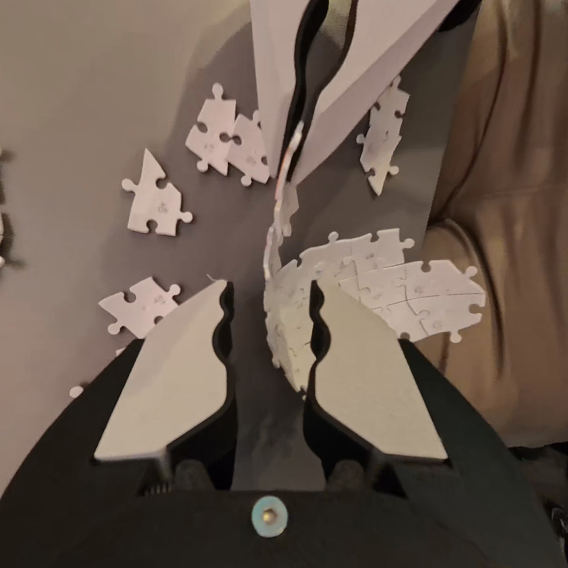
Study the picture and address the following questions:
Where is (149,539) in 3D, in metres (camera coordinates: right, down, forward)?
(-0.021, 0.039, 0.042)

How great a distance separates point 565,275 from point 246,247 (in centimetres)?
28.6

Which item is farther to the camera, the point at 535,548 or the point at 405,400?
the point at 405,400

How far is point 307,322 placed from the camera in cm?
17.3

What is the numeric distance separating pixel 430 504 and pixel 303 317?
0.122 metres

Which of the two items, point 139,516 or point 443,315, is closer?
point 139,516

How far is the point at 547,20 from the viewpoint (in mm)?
307

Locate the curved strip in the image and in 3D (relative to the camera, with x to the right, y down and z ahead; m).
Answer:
[398,289], at (0.068, 0.005, 0.184)

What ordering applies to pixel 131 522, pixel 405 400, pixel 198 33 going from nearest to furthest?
pixel 131 522, pixel 405 400, pixel 198 33

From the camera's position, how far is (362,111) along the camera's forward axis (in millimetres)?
99

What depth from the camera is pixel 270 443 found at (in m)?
0.177

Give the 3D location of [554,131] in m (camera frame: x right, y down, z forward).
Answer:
(0.240, -0.133, 0.291)

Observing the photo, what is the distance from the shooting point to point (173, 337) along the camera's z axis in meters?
0.090

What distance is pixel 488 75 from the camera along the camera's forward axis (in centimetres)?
30.1

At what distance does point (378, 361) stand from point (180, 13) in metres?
0.200

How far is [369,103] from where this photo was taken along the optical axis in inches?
3.85

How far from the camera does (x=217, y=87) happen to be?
6.63 inches

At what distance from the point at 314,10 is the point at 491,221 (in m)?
0.283
